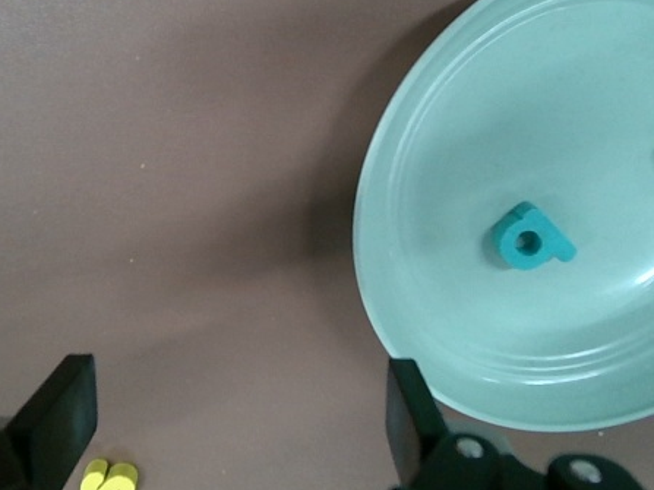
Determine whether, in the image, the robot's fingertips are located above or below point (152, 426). The robot's fingertips appear above point (152, 426) in the image.
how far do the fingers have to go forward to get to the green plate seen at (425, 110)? Roughly 54 mm.
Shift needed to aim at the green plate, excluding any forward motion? 64 mm right and 76 mm up, then it's aligned.
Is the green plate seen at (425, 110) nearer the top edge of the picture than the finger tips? Yes.
